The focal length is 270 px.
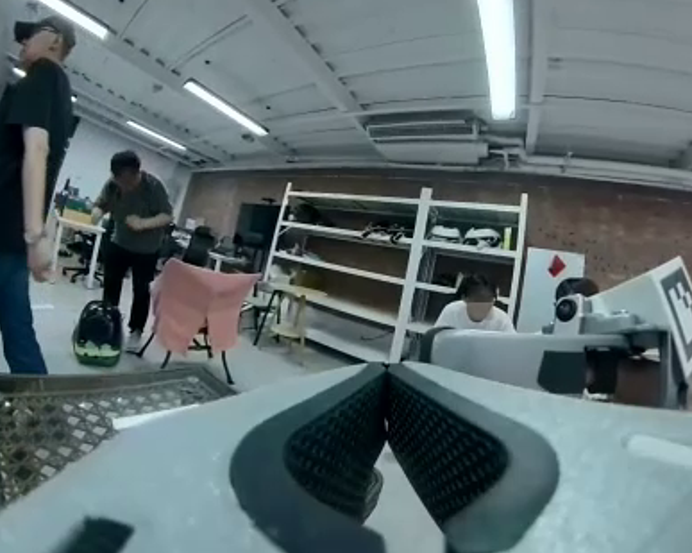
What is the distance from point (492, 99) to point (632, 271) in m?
2.48

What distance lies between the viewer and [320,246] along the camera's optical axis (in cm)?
404.8

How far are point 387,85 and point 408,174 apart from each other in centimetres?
135.7

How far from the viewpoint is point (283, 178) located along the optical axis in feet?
15.33

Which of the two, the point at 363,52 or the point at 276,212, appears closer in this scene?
the point at 363,52

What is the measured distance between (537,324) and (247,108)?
14.579ft

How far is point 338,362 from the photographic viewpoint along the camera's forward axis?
119.15 inches

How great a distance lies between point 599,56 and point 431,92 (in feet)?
5.18

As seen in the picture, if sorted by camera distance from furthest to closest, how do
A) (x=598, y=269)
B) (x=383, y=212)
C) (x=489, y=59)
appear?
(x=383, y=212) → (x=598, y=269) → (x=489, y=59)

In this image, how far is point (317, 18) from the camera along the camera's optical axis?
160.4 centimetres

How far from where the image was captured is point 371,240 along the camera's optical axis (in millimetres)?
3336

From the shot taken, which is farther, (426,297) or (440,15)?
(426,297)

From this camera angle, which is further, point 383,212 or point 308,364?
point 383,212

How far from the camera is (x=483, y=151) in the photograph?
251.6 cm

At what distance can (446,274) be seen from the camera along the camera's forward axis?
2.75 metres

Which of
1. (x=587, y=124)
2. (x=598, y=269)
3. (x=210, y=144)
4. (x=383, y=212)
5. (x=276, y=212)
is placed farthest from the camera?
(x=210, y=144)

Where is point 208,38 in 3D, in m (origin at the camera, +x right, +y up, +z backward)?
(-1.497, 2.304, -1.985)

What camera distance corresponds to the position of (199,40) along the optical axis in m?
2.01

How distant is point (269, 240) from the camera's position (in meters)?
4.10

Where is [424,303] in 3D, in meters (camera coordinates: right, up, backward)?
(0.910, -0.329, -3.081)

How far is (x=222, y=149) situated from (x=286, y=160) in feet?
6.42

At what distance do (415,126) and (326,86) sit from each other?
1.08 meters

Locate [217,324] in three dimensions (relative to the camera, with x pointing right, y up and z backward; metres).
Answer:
(-0.853, -0.333, -1.761)
